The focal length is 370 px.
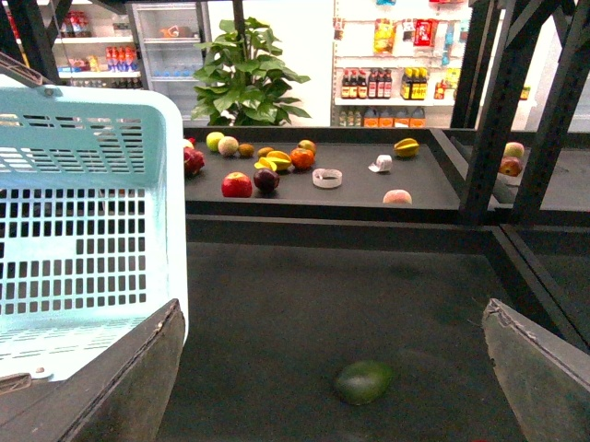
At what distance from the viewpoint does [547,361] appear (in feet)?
0.247

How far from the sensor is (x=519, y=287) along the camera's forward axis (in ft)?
2.291

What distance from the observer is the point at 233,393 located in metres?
0.560

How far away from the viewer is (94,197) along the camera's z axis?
1.670ft

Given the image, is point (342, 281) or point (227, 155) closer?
point (342, 281)

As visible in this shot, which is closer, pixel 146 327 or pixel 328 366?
pixel 146 327

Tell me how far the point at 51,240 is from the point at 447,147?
1.242 m

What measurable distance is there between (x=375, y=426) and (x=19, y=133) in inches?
22.25

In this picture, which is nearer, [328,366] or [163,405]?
[163,405]

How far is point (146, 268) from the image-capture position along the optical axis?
517 millimetres

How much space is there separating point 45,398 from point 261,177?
3.623ft

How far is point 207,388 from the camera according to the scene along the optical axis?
569 millimetres

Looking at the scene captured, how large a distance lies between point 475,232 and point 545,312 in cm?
25.4

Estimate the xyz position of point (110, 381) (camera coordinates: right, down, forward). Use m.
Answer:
(-0.034, 0.029, 0.068)

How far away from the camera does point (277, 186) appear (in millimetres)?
1203

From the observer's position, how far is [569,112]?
747 millimetres

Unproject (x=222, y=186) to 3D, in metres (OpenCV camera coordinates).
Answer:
(-0.222, -0.120, 1.125)
